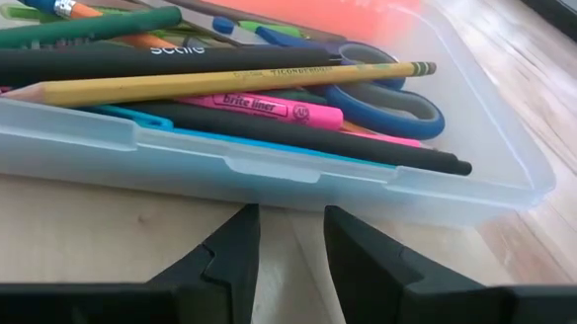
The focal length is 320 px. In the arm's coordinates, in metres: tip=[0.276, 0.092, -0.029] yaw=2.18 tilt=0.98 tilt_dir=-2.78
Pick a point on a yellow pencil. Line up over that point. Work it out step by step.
Yellow pencil: pixel (79, 92)
Going straight down, the gripper lands at: (285, 225)
Error right in the image: about -0.070 m
Error up in the image: about 0.021 m
Image right, in the arm's axes = (cos(yaw), sin(yaw)) = (cos(2.18), sin(2.18)) = (-0.572, 0.820)
Image up, in the arm's axes = (-sin(yaw), cos(yaw)) = (-0.820, -0.572)
Move = error right * image right + error up * image up = -0.070 * (-0.572, 0.820) + 0.021 * (-0.820, -0.572) = (0.023, -0.069) m
Target = tip + move = (0.276, 0.092) + (0.023, -0.069) = (0.299, 0.023) m
Distance to move = sqrt(0.023^2 + (-0.069)^2) = 0.073 m
Lined up before moving (within 0.02 m)? 0.073 >= 0.02, so no
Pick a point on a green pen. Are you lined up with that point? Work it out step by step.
Green pen: pixel (77, 32)
Going straight down, the gripper lands at: (285, 225)
Error right in the image: about -0.082 m
Error up in the image: about 0.057 m
Image right, in the arm's axes = (cos(yaw), sin(yaw)) = (cos(2.18), sin(2.18)) = (-0.572, 0.820)
Image up, in the arm's axes = (-sin(yaw), cos(yaw)) = (-0.820, -0.572)
Move = error right * image right + error up * image up = -0.082 * (-0.572, 0.820) + 0.057 * (-0.820, -0.572) = (0.000, -0.100) m
Target = tip + move = (0.276, 0.092) + (0.000, -0.100) = (0.276, -0.008) m
Distance to move = sqrt(0.000^2 + (-0.100)^2) = 0.100 m
Lined up (within 0.02 m)? 0.100 >= 0.02, so no
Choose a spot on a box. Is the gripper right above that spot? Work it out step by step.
Box: pixel (9, 136)
Going straight down, the gripper lands at: (285, 225)
Error right in the image: about -0.082 m
Error up in the image: about 0.005 m
Image right, in the arm's axes = (cos(yaw), sin(yaw)) = (cos(2.18), sin(2.18)) = (-0.572, 0.820)
Image up, in the arm's axes = (-sin(yaw), cos(yaw)) = (-0.820, -0.572)
Move = error right * image right + error up * image up = -0.082 * (-0.572, 0.820) + 0.005 * (-0.820, -0.572) = (0.043, -0.070) m
Target = tip + move = (0.276, 0.092) + (0.043, -0.070) = (0.319, 0.022) m
Distance to move = sqrt(0.043^2 + (-0.070)^2) = 0.082 m
Lined up (within 0.02 m)? 0.082 >= 0.02, so no
